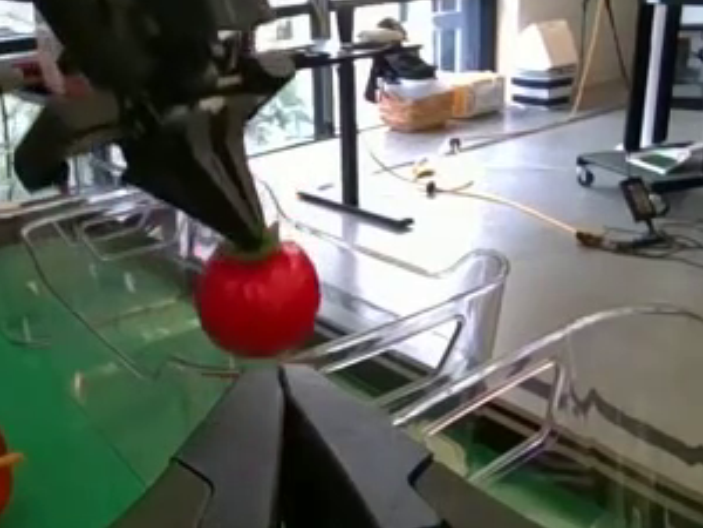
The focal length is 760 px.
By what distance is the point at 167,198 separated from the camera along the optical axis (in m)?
0.39

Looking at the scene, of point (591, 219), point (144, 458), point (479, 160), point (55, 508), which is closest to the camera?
point (55, 508)

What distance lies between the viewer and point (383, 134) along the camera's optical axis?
5235mm

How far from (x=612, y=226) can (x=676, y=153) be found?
759 millimetres

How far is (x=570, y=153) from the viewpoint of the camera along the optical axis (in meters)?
4.63

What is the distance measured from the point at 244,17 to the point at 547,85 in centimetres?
580.7

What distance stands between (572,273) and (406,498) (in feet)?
9.79

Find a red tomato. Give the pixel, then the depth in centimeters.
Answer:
[261,296], 39.9 centimeters

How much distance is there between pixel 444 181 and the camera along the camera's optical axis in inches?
165.49

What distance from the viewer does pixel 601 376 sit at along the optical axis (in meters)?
2.21

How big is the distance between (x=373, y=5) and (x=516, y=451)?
5153mm

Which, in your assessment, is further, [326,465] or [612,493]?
[612,493]

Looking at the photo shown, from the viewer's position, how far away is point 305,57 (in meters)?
2.98

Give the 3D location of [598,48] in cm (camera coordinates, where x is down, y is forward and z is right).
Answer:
(-161.7, 612.8, 180.4)

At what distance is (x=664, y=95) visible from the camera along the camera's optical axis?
4.08 m

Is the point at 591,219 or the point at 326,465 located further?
the point at 591,219

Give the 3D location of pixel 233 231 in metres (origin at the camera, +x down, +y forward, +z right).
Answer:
(-0.017, 0.394, -0.063)

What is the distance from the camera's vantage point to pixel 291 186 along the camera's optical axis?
407.0 centimetres
